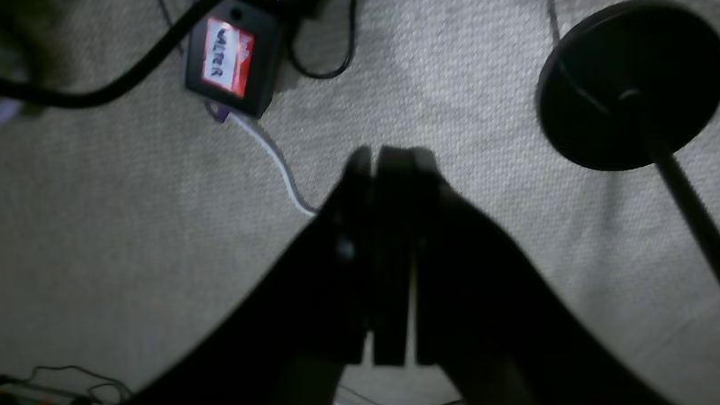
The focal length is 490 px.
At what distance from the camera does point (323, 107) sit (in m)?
0.60

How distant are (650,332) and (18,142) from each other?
978 mm

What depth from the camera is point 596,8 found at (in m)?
0.48

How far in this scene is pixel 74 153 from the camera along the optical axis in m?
0.72

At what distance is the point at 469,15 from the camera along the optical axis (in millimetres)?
513

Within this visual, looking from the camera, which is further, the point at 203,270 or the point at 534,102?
the point at 203,270

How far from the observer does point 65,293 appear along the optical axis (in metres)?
0.91

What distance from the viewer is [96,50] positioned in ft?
2.03

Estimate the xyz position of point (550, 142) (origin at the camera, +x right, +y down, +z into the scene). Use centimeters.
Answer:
(22.6, -7.1, 57.3)

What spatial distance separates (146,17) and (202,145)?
163 millimetres

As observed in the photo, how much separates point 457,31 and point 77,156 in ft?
1.77

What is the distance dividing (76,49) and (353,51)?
33.6cm

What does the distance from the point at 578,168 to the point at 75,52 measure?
2.050ft

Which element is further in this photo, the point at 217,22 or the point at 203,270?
the point at 203,270

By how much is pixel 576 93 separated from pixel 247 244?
0.51 metres

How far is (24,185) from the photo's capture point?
0.77 meters

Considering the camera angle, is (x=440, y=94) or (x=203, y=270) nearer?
(x=440, y=94)

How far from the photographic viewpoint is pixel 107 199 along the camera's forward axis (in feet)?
2.49

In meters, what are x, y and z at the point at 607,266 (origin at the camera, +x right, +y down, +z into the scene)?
(0.358, 0.092, 0.679)

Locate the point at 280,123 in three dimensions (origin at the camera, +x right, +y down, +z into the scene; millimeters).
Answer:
(-95, -97, 626)

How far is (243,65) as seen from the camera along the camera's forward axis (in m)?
0.54
